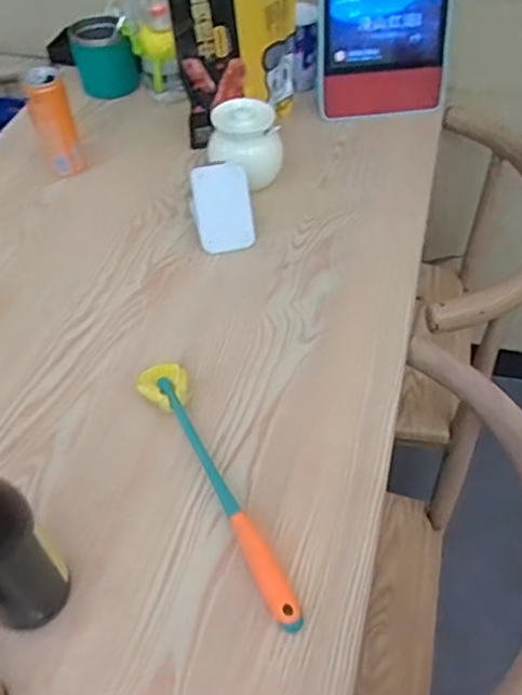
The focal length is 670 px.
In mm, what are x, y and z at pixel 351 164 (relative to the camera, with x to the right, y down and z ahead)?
(134, -270, 982)

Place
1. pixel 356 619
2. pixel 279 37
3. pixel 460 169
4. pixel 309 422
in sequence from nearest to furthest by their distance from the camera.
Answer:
1. pixel 356 619
2. pixel 309 422
3. pixel 279 37
4. pixel 460 169

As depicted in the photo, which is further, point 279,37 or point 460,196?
point 460,196

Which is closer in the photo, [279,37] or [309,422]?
[309,422]

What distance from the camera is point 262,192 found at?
948mm

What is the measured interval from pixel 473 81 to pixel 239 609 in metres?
0.973

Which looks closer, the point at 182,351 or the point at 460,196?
the point at 182,351

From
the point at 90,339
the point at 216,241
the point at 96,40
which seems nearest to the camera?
the point at 90,339

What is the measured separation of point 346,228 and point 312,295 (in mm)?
127

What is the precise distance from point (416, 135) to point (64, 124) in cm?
51.8

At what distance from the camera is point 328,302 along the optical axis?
2.649 ft

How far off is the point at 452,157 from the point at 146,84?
55.0 centimetres

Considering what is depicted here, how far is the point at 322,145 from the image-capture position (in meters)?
1.019

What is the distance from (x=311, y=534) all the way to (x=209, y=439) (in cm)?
14.5

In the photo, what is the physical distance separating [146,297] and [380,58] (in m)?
0.548

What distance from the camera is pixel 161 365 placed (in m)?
0.721

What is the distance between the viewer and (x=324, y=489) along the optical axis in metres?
0.641

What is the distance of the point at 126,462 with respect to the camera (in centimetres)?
65.9

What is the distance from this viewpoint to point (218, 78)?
95.0 cm

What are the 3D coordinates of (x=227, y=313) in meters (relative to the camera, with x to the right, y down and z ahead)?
(-0.040, -0.041, 0.807)

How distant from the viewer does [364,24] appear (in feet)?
3.293

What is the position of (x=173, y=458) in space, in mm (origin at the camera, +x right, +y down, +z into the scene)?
(-85, 108, 654)

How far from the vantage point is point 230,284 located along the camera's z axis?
839 mm
